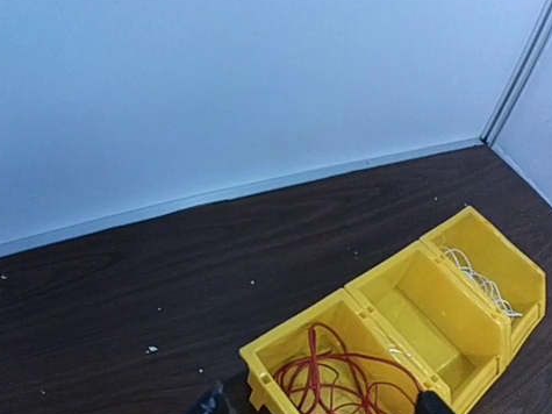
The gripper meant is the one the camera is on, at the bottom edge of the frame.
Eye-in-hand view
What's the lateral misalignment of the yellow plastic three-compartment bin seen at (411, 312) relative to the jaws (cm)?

11.1 cm to the right.

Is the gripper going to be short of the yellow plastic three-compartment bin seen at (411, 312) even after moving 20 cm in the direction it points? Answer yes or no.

Yes.

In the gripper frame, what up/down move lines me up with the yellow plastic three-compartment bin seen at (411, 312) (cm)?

21.6 cm down.

